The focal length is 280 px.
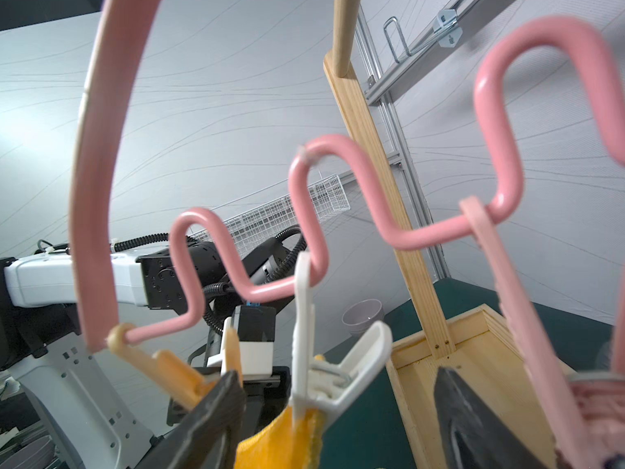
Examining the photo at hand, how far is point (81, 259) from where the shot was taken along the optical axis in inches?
4.04

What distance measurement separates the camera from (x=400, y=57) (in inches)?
23.19

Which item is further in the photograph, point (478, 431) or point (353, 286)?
point (353, 286)

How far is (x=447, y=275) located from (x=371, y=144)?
562 millimetres

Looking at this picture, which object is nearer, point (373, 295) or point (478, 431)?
point (478, 431)

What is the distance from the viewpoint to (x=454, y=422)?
0.079 m

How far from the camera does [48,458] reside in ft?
2.402

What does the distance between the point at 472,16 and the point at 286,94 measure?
45.4cm

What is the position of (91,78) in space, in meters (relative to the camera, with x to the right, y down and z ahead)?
(-0.065, -0.043, 0.086)

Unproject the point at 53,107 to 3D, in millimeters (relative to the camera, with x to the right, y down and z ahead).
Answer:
(-554, -255, 636)

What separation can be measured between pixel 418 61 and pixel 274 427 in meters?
0.685

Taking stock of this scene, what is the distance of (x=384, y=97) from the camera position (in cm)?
76.8

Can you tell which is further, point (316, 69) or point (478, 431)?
point (316, 69)

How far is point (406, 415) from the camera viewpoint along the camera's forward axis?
0.415m

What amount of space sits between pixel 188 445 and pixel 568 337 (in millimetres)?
633

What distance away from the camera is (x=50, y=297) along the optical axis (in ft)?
1.211

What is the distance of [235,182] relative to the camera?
731 millimetres
